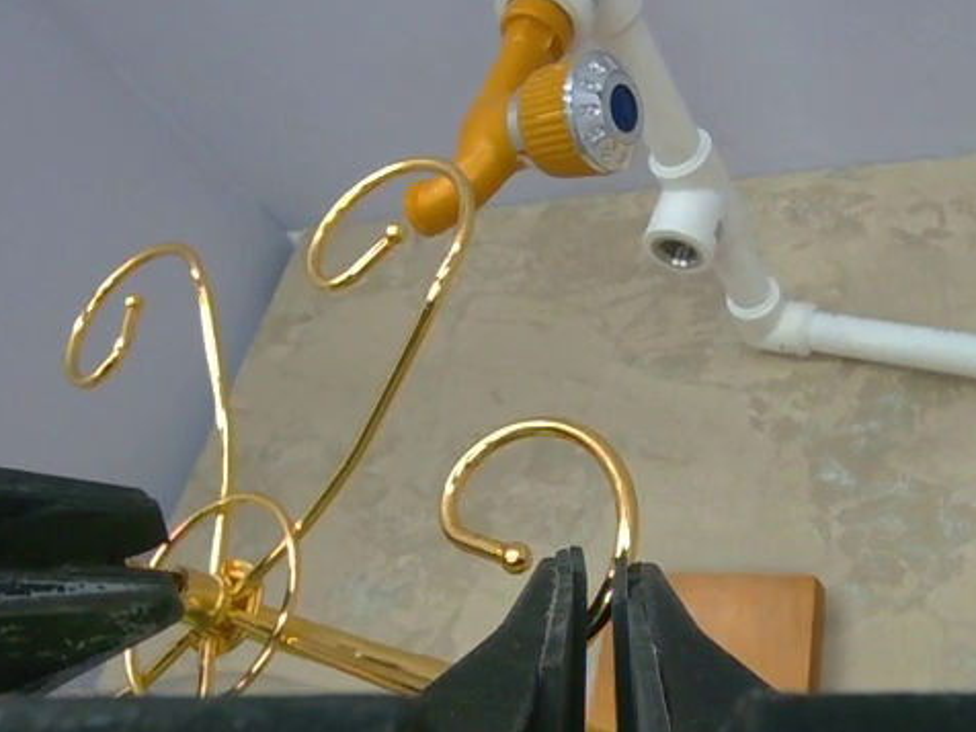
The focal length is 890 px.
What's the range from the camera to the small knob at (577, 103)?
about 10.8 in
